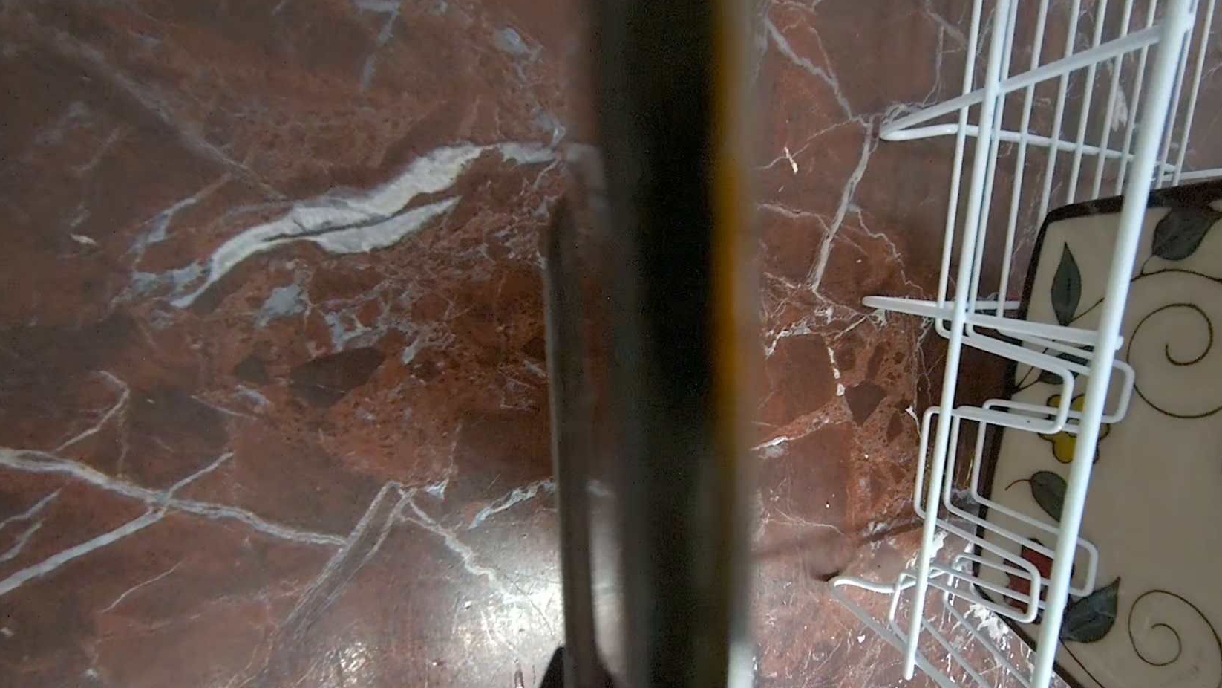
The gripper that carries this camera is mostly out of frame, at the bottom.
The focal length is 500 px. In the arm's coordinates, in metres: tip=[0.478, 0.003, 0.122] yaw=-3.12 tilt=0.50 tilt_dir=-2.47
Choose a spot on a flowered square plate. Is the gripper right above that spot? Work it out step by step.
Flowered square plate: at (1197, 652)
Where the gripper would land: (502, 480)
Error right in the image ≈ 0.244 m
Error up in the image ≈ -0.061 m
Image right, in the arm's axes = (cos(yaw), sin(yaw)) = (cos(-3.12), sin(-3.12)) = (-1.000, -0.022)
Image up, in the arm's axes = (-sin(yaw), cos(yaw)) = (0.022, -1.000)
Move = error right · image right + error up · image up = 0.244 · (-1.000, -0.022) + (-0.061) · (0.022, -1.000) = (-0.245, 0.056) m
Goal = tip + move = (0.478, 0.003) + (-0.245, 0.056) = (0.233, 0.059) m
Distance to move = √((-0.245)² + 0.056²) = 0.251 m
Lined up (within 0.02 m)? 0.251 ≥ 0.02, so no
